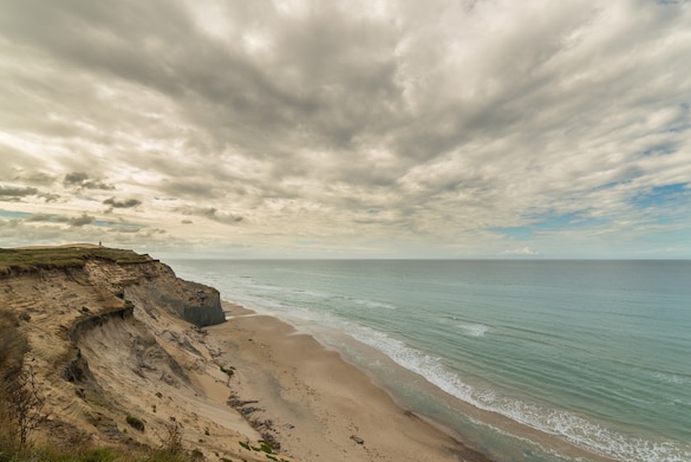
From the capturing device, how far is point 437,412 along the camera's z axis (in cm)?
2402

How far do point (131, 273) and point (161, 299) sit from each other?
190 inches

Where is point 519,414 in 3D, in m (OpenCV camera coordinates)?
(12.87, 13.63, 23.30)

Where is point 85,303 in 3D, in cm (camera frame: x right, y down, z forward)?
(-1896, 531, 2289)

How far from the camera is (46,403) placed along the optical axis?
32.9 ft

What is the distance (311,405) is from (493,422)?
13.5m

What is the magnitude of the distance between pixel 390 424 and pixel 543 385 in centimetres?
1514

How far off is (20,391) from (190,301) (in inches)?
1564

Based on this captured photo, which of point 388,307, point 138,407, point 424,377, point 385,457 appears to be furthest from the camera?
point 388,307

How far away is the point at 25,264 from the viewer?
2250 centimetres

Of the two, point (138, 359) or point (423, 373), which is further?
point (423, 373)

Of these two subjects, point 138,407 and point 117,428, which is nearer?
point 117,428

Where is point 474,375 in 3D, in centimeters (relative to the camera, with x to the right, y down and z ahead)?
(1242, 1397, 3029)

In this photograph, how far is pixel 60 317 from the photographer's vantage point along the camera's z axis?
1901cm

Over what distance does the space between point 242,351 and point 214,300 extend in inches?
579

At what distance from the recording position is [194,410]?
736 inches

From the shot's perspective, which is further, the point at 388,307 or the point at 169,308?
the point at 388,307

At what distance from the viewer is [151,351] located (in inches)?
900

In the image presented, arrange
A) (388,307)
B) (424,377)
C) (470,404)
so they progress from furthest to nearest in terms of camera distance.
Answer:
(388,307), (424,377), (470,404)

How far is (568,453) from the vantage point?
19.2 metres

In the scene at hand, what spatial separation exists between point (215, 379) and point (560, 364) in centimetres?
3393

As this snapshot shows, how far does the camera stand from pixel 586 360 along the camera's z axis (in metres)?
33.4

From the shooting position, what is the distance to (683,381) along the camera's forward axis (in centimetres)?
2826
